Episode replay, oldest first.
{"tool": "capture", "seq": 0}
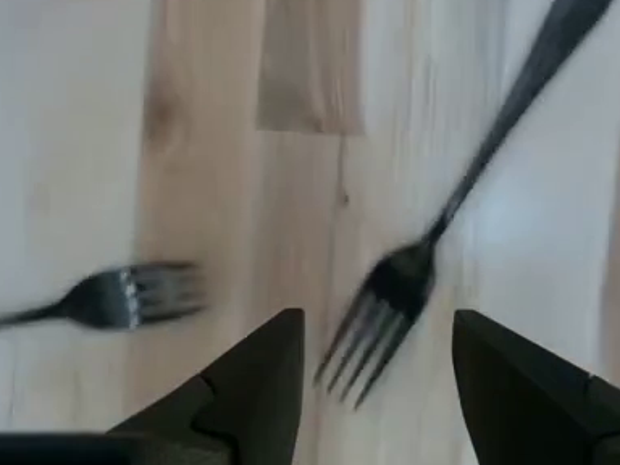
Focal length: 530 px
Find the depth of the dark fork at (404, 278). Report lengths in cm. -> 19.6 cm
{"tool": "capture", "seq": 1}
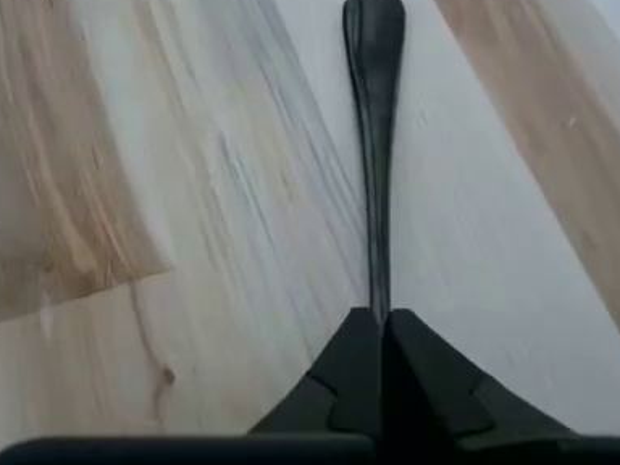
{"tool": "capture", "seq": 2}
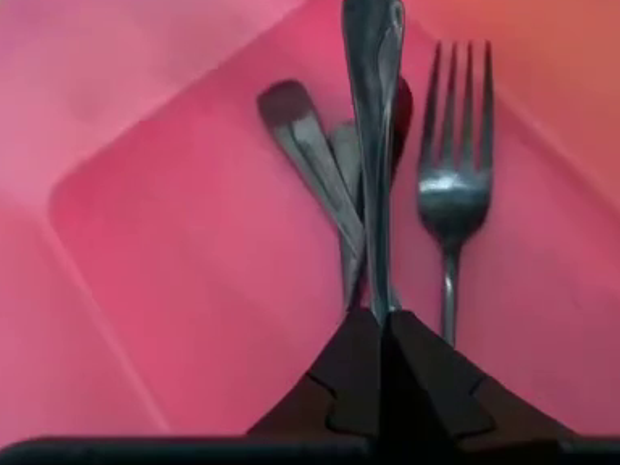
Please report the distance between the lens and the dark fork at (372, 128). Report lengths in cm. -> 13.0 cm
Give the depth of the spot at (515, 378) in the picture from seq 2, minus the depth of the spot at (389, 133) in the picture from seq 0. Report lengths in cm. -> -3.9 cm
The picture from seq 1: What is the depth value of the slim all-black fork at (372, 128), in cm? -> 13.0 cm
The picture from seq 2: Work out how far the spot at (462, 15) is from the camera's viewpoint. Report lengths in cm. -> 19.4 cm
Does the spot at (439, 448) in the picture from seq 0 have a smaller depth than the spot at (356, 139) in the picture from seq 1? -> no
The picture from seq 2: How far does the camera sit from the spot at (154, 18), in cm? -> 21.0 cm
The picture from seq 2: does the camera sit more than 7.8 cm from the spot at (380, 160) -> yes
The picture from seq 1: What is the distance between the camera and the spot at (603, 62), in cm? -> 14.0 cm
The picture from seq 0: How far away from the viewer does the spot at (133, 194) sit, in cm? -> 20.8 cm
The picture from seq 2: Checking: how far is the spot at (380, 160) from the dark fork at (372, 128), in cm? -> 0.8 cm
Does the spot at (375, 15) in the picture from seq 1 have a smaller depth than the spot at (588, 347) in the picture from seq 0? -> yes
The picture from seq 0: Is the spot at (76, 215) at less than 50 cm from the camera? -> yes
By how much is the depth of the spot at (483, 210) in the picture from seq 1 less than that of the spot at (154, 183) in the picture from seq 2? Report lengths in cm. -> 8.3 cm
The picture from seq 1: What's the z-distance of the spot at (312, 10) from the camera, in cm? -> 14.7 cm
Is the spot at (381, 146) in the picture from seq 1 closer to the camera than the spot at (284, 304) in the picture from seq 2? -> yes
